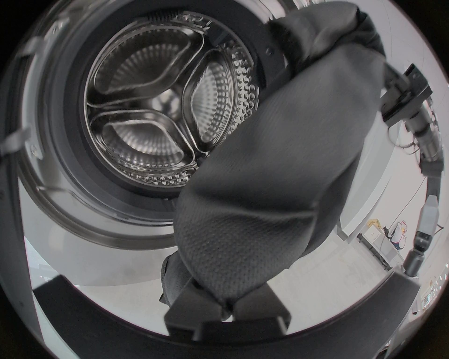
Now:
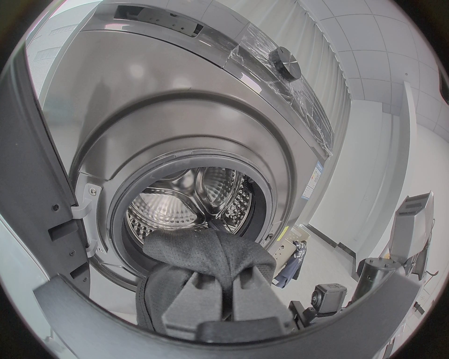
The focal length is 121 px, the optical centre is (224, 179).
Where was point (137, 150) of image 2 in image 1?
out of view
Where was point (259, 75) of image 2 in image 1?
out of view
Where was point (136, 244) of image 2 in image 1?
[96, 156]
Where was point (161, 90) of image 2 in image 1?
out of view
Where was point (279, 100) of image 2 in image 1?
out of view
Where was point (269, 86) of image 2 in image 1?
out of view
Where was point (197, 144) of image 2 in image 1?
out of view
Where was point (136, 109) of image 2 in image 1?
out of view
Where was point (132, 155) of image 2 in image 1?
out of view
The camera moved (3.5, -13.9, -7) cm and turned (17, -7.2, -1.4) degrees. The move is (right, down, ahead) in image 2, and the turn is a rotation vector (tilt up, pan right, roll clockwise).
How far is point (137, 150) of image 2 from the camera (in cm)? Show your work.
Match in image 1: out of view, so can't triangulate
Estimated depth ≈ 13.0 cm
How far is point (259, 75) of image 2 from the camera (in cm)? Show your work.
Match in image 1: out of view, so can't triangulate
Estimated depth ≈ 13.1 cm
